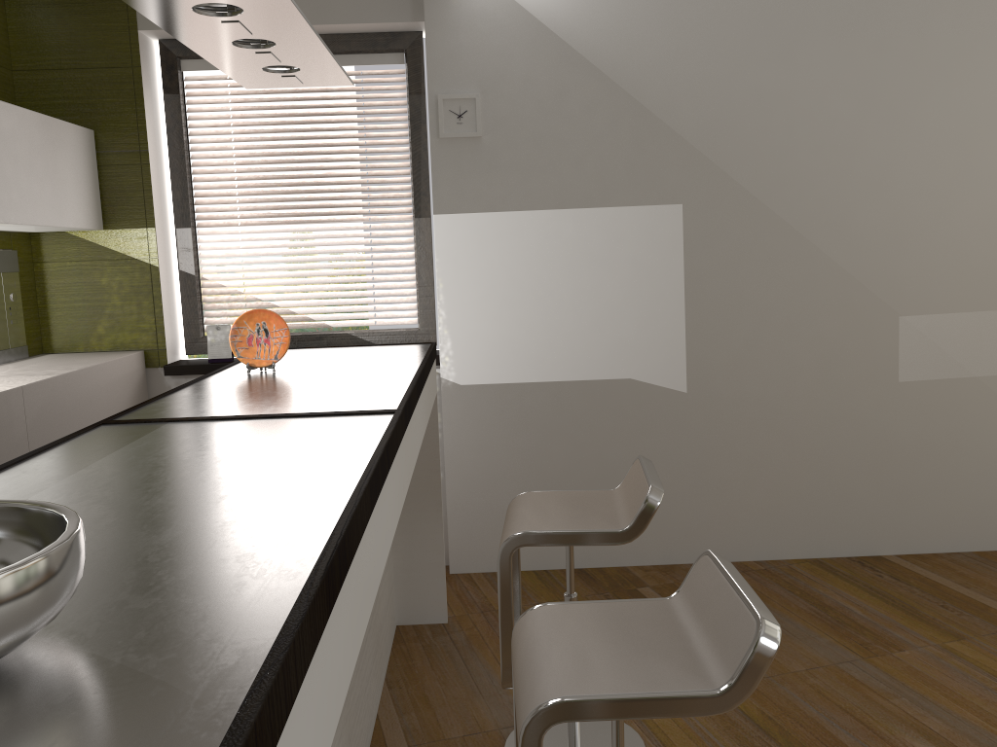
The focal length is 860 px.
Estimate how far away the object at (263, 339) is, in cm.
264.5
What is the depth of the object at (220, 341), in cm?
396.0
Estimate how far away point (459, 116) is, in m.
3.70
